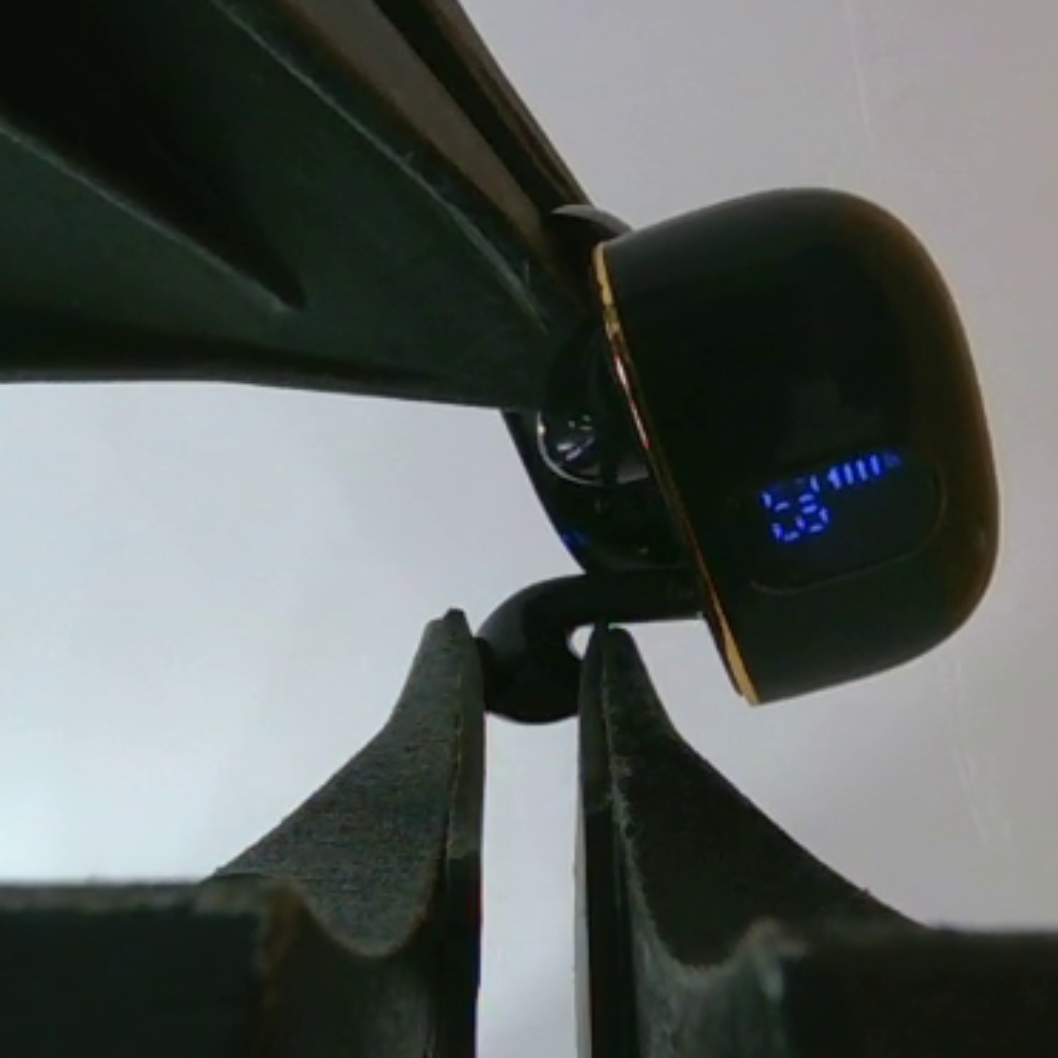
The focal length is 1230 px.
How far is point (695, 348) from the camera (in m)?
0.112
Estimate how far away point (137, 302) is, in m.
0.118
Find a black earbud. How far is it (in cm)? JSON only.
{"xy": [547, 624], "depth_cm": 13.5}
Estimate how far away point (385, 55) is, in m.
0.104
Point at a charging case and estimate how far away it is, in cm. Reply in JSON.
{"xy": [811, 433], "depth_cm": 11.0}
